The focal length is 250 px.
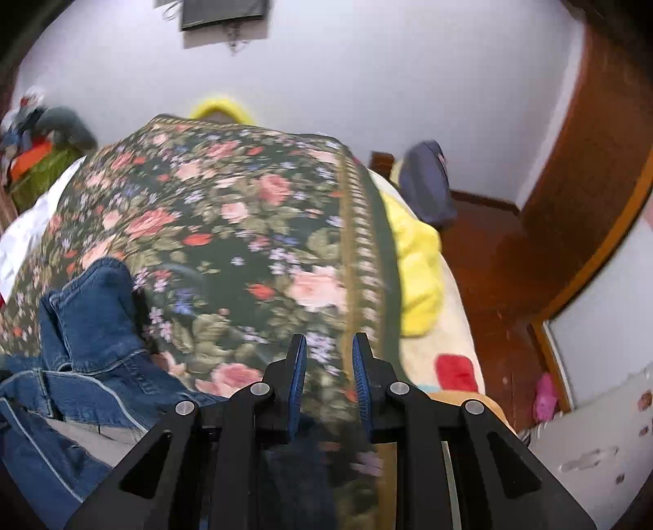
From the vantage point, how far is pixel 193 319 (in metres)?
0.176

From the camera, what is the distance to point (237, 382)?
158 millimetres

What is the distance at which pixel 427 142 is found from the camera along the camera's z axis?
113.4 centimetres

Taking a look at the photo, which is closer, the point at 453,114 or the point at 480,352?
the point at 480,352

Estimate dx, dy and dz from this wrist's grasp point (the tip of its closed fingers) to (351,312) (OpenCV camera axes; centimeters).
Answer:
(2.0, -0.1, 10.5)

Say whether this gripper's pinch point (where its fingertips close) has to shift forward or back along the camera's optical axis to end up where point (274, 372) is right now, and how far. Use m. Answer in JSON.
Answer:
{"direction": "back", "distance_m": 0.043}

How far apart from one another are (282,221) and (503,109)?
5.299 feet

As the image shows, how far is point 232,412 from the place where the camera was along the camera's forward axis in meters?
0.062

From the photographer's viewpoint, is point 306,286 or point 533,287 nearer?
point 306,286

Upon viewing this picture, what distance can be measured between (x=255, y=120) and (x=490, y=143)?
1.405 m

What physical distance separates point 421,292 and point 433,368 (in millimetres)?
91

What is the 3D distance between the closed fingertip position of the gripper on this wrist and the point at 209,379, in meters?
0.101

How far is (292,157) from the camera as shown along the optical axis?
37.9 cm

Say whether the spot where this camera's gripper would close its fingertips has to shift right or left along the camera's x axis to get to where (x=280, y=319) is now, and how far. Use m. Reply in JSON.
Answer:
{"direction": "left", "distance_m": 0.044}

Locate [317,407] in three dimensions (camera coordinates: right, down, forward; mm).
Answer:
(-8, 89, 152)

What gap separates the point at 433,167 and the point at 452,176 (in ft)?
1.214

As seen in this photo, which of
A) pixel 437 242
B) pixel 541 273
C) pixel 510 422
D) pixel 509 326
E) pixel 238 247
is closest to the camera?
pixel 238 247

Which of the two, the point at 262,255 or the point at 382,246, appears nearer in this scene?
the point at 262,255

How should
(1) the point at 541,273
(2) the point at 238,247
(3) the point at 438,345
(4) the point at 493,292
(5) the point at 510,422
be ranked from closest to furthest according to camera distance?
(2) the point at 238,247, (3) the point at 438,345, (5) the point at 510,422, (4) the point at 493,292, (1) the point at 541,273

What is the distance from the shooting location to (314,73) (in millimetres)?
895

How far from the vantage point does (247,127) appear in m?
0.469

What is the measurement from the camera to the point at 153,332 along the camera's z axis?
0.167 metres

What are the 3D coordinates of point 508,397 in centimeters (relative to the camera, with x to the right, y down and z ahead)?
(67.3, 46.0, 67.9)

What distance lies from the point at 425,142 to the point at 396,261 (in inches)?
47.32

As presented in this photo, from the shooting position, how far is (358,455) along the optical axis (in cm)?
12.9

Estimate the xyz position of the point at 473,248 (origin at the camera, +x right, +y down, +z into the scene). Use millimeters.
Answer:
(793, -150, 1215)

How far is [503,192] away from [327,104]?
1.426 metres
